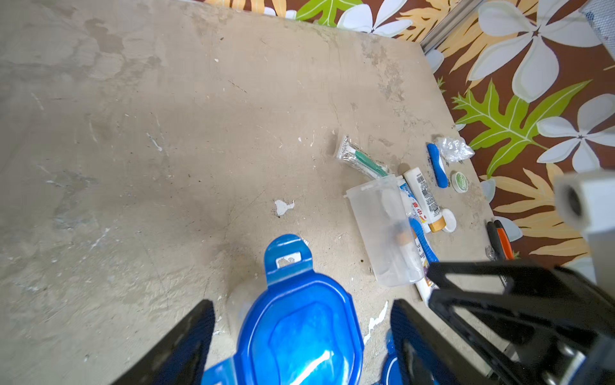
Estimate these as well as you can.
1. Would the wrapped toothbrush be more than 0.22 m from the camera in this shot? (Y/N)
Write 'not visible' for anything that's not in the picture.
Y.
